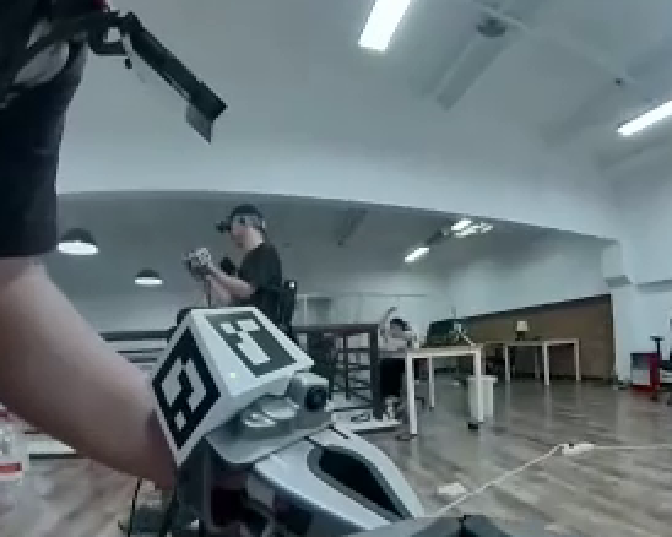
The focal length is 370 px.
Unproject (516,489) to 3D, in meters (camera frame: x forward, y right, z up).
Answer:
(1.569, 0.905, -1.179)

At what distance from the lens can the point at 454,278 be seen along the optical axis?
21.143 ft

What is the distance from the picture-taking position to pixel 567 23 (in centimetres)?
274.6

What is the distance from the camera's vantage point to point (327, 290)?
6278mm

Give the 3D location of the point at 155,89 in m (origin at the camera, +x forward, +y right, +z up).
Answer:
(3.572, -1.785, 1.716)

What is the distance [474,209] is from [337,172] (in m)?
1.59

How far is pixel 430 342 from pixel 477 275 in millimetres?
3270

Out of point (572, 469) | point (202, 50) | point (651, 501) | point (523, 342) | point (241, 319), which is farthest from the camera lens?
point (523, 342)

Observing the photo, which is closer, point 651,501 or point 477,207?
point 651,501

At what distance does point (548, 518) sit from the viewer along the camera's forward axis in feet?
3.91

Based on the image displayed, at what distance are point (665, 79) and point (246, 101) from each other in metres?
4.29

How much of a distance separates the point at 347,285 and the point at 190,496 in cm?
612.1

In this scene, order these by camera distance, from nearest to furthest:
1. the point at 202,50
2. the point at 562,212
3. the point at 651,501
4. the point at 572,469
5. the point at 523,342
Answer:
the point at 651,501, the point at 572,469, the point at 202,50, the point at 562,212, the point at 523,342

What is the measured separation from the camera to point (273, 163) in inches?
146.74

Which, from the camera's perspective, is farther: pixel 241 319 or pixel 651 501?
pixel 651 501

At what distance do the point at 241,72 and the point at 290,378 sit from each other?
4162 millimetres

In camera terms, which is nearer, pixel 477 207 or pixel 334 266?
pixel 477 207

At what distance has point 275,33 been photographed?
3598 millimetres

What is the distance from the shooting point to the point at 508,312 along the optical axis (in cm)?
622.1

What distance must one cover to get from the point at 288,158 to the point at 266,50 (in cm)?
118.5

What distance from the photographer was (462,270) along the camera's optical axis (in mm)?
6446

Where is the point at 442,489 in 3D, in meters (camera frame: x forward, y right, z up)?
(1.741, 0.528, -1.213)

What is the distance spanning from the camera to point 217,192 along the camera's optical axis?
361.9 centimetres
